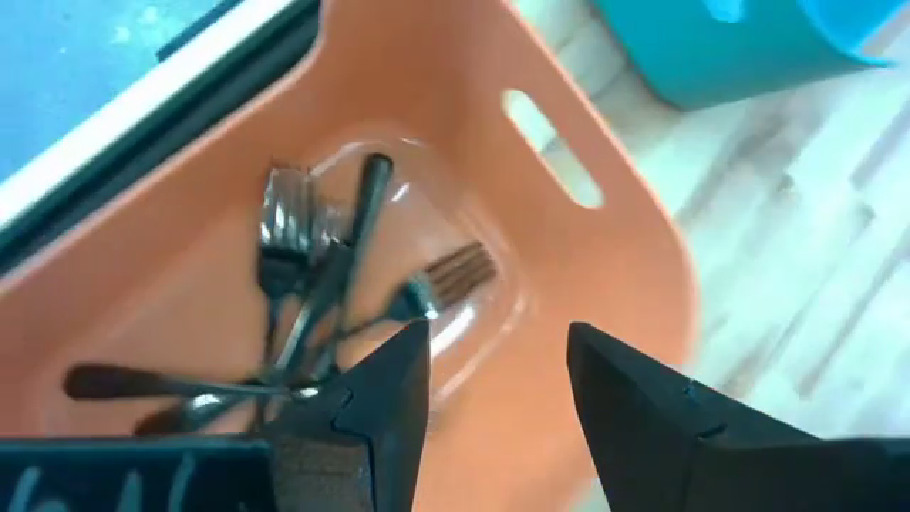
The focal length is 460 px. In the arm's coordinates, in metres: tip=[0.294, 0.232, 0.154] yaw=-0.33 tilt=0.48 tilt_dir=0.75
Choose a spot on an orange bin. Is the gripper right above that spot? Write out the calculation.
Orange bin: at (137, 296)
Going straight down, the gripper lands at: (413, 313)
Gap right in the picture ~ -0.138 m
Gap up in the picture ~ 0.011 m
Picture right, in the arm's axes = (cos(yaw), sin(yaw)) = (cos(-0.33), sin(-0.33)) = (0.946, -0.324)
Picture up, in the arm's axes = (-sin(yaw), cos(yaw)) = (0.324, 0.946)
Move = gap right * picture right + gap up * picture up = -0.138 * (0.946, -0.324) + 0.011 * (0.324, 0.946) = (-0.127, 0.055) m
Goal = tip + move = (0.294, 0.232) + (-0.127, 0.055) = (0.167, 0.287) m
Length of the move = sqrt((-0.127)**2 + 0.055**2) = 0.138 m
Lined up (within 0.02 m)? 0.138 >= 0.02, so no
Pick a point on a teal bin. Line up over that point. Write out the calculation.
Teal bin: at (718, 51)
Going straight down, the gripper lands at: (413, 313)
Gap right in the picture ~ 0.155 m
Gap up in the picture ~ 0.140 m
Picture right, in the arm's axes = (cos(yaw), sin(yaw)) = (cos(-0.33), sin(-0.33)) = (0.946, -0.324)
Picture up, in the arm's axes = (-sin(yaw), cos(yaw)) = (0.324, 0.946)
Move = gap right * picture right + gap up * picture up = 0.155 * (0.946, -0.324) + 0.140 * (0.324, 0.946) = (0.192, 0.082) m
Goal = tip + move = (0.294, 0.232) + (0.192, 0.082) = (0.486, 0.314) m
Length of the move = sqrt(0.192**2 + 0.082**2) = 0.209 m
Lined up already (within 0.02 m)? 0.209 >= 0.02, so no
